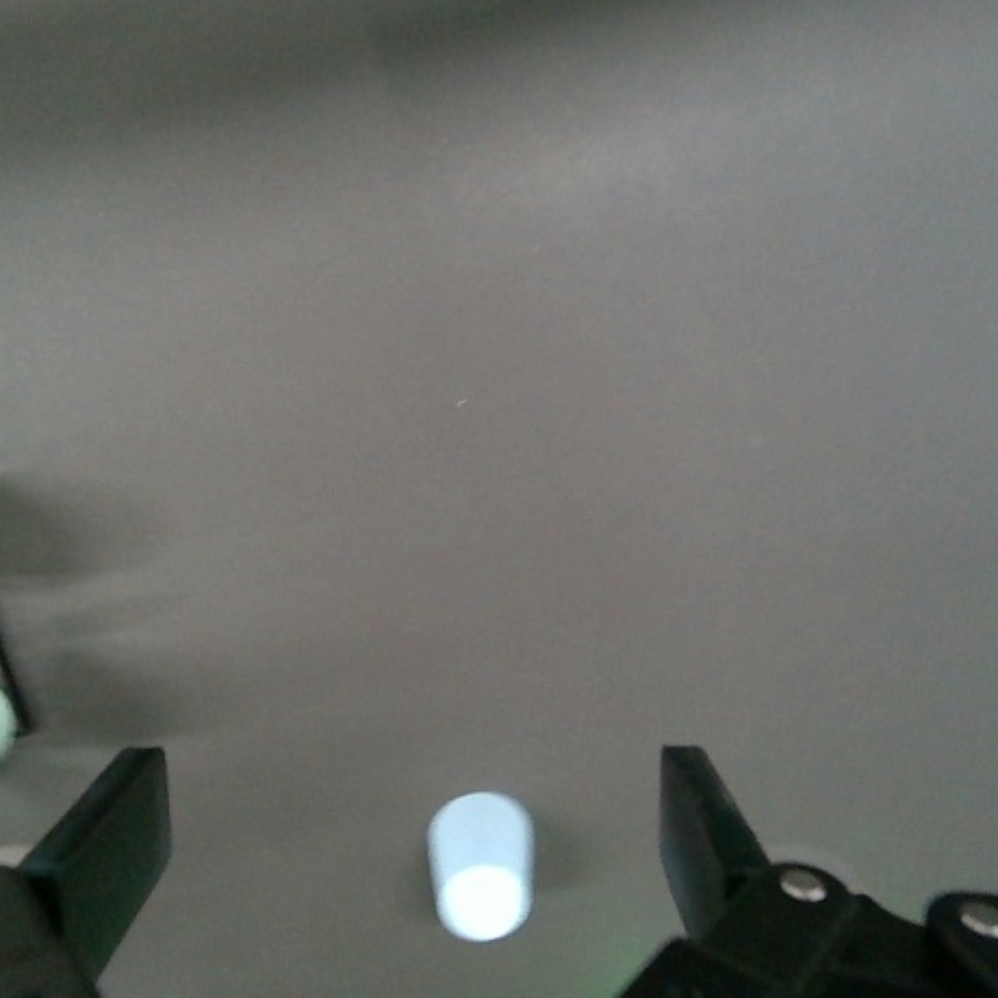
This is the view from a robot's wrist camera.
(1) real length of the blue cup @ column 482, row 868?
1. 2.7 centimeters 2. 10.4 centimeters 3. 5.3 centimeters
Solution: 2
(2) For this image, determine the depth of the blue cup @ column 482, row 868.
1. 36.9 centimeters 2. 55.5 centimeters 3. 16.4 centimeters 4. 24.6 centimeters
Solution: 2
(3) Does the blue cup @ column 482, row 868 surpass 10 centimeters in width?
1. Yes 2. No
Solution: 2
